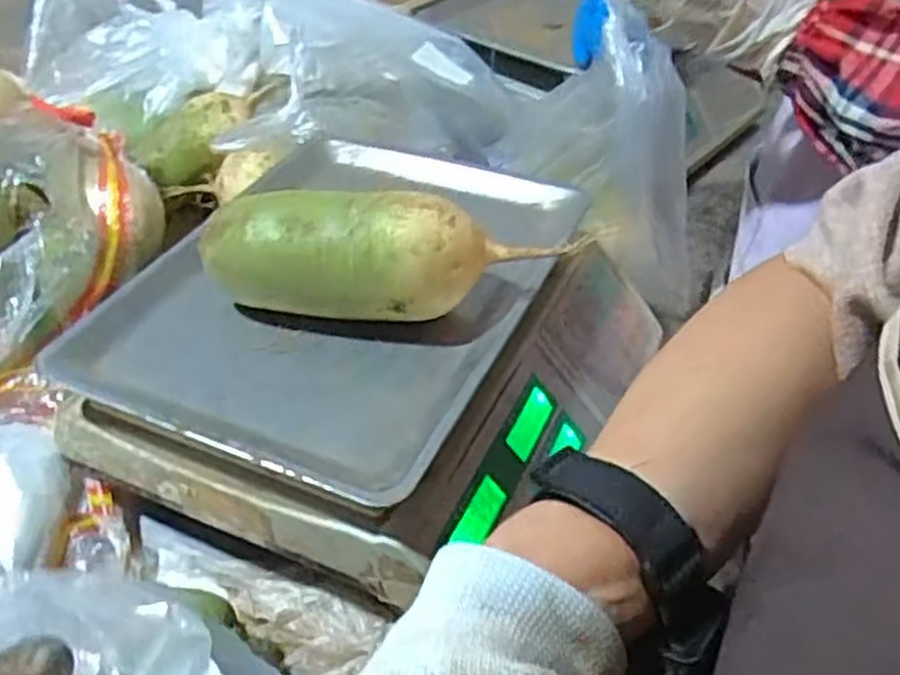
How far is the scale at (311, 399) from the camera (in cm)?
54.1
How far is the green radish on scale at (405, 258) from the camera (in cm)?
49.5
